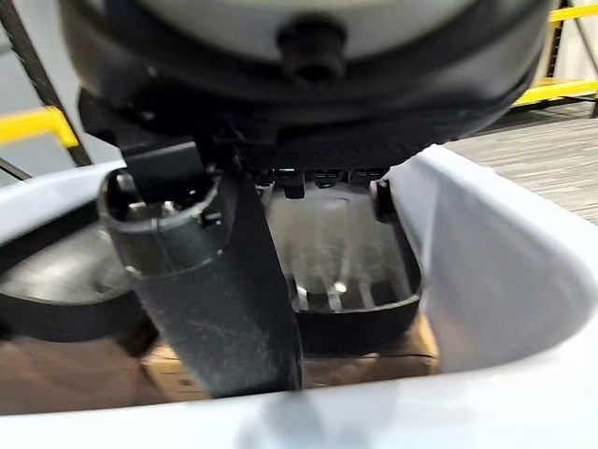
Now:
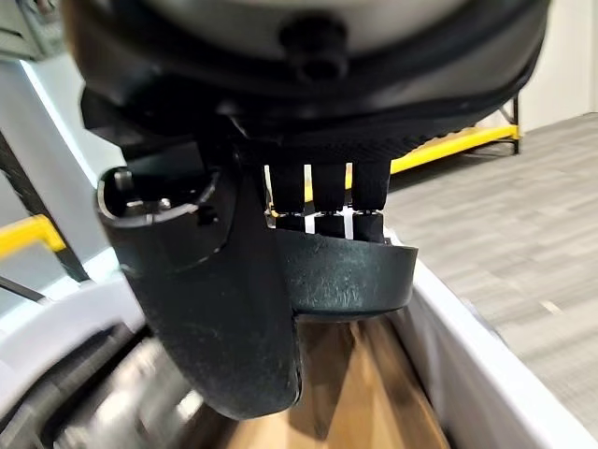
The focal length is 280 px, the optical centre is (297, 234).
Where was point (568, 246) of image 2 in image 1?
out of view
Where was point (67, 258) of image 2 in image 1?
[78, 155]
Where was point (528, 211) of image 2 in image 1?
[592, 181]
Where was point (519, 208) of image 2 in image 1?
[583, 176]
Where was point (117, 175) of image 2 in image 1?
on the gripper
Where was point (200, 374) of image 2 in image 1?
on the gripper
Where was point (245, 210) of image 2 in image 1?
on the gripper
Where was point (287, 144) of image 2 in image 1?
on the gripper
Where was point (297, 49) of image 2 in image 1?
on the gripper
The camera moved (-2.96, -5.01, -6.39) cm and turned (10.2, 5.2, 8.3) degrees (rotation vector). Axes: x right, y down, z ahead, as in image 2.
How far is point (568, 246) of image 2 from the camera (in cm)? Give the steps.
Same point in image 1: out of view, so can't triangulate
Depth ≈ 88.3 cm
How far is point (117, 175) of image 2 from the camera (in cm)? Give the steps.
Same point in image 1: it moves with the camera, so can't triangulate
Depth ≈ 5.8 cm
